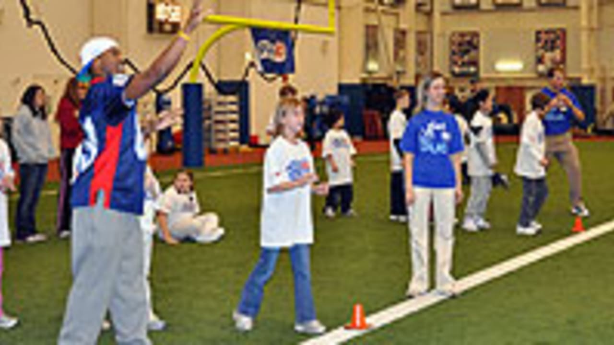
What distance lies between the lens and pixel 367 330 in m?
7.46

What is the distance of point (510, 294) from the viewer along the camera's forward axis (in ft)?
29.0

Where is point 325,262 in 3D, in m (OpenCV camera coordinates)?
(0.19, 0.91, 10.75)

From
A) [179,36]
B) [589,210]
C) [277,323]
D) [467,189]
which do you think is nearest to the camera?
[179,36]

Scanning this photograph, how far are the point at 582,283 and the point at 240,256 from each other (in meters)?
3.57

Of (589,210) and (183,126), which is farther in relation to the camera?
(183,126)

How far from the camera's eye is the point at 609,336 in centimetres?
734

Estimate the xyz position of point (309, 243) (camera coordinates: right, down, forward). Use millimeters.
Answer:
(15, 496, 7422)

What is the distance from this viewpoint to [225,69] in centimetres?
2967

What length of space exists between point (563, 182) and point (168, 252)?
1026 centimetres

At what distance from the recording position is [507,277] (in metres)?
9.70

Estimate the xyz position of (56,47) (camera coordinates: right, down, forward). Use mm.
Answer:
(-5687, -2851, 24219)

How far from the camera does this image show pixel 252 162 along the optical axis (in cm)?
2522

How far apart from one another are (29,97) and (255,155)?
1486 cm

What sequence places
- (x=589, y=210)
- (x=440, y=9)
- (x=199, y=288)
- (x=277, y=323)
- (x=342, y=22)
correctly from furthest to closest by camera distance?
1. (x=440, y=9)
2. (x=342, y=22)
3. (x=589, y=210)
4. (x=199, y=288)
5. (x=277, y=323)

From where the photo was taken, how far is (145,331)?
239 inches

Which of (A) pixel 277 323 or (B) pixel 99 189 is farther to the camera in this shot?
(A) pixel 277 323

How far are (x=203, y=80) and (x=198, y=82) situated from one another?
3162mm

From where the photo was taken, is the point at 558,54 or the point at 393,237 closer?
the point at 393,237

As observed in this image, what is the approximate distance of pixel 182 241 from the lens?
40.0 ft

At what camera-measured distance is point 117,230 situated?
567cm

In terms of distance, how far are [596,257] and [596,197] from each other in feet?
20.6

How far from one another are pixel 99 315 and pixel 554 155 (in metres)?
9.91
